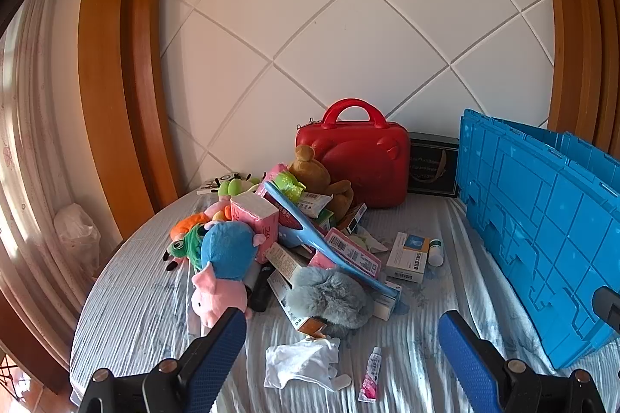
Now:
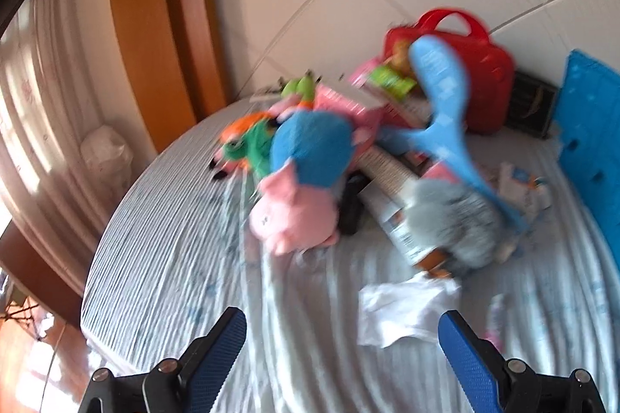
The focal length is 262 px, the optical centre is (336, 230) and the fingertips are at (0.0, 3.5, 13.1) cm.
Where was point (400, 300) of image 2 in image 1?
[292, 356]
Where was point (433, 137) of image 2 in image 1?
[310, 234]
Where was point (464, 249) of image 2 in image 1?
[330, 316]
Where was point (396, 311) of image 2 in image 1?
[290, 364]
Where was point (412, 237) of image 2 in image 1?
[292, 311]
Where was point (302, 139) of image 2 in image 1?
[216, 246]
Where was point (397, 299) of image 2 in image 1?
[290, 355]
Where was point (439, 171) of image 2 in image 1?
[319, 259]
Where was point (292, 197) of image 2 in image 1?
[213, 288]
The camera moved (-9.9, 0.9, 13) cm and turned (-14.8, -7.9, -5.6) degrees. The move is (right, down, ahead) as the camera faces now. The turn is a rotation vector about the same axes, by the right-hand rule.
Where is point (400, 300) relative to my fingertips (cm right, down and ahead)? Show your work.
Match in image 1: (292, 356)
Lens distortion: too large to triangulate
Depth by eye ≈ 27.7 cm
Right of the camera ≈ 7.1 cm
Down from the camera ≈ 7.8 cm
From the fingertips = (right, down, depth) − fingertips = (7.1, 7.8, 27.7) − (0.0, 3.5, 13.1) = (7.1, 4.3, 14.6) cm
Between the fingers? no
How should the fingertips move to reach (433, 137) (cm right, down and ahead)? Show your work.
Match in image 1: (310, 234)
Lens distortion: too large to triangulate
Depth by eye ≈ 29.0 cm
Right of the camera ≈ 11.8 cm
Down from the camera ≈ -11.4 cm
From the fingertips = (right, down, depth) − fingertips = (11.8, -11.4, 29.0) − (0.0, 3.5, 13.1) = (11.8, -14.9, 15.9) cm
Between the fingers? no
